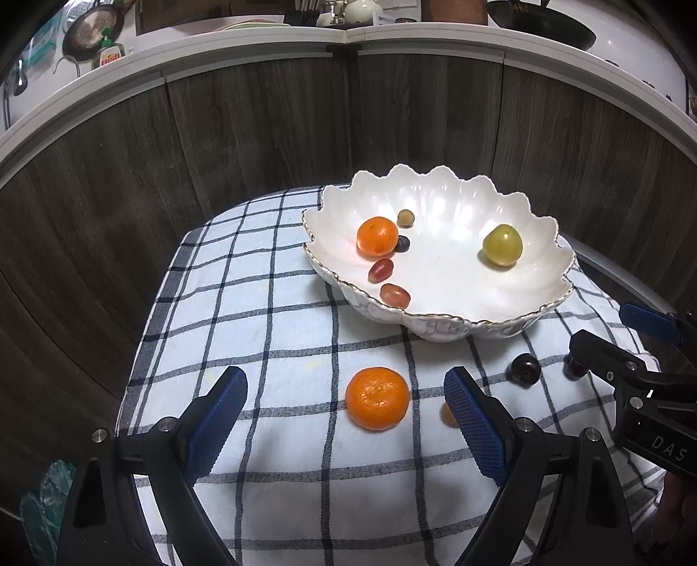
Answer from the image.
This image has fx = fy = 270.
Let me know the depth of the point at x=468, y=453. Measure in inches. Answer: About 5.8 inches from the camera.
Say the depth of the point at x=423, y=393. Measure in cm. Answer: Roughly 18.8 centimeters.
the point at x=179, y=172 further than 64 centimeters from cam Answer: Nope
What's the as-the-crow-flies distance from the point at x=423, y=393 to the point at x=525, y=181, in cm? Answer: Straight line: 48.6 centimeters.
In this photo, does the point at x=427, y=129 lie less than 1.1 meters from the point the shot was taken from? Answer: Yep
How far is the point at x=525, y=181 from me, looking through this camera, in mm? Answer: Estimated at 434 millimeters.
